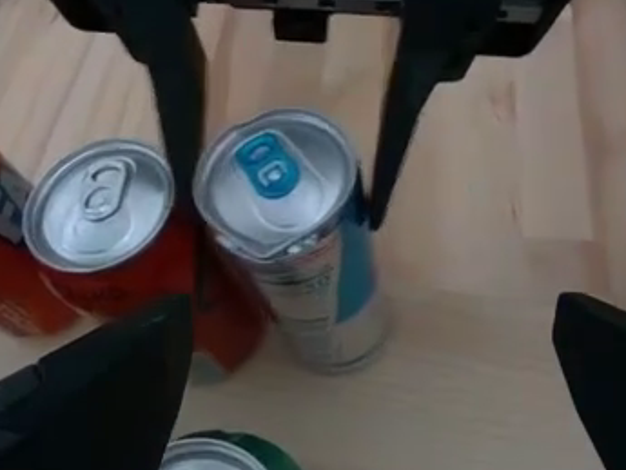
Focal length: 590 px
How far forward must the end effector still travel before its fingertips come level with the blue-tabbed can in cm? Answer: Only counting the approach direction, the blue-tabbed can is forward of the fingertip plane by 6.5 centimeters.
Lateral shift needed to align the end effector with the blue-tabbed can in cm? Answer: Relative to the jaws, the side-to-side position of the blue-tabbed can is 2.3 centimeters left.
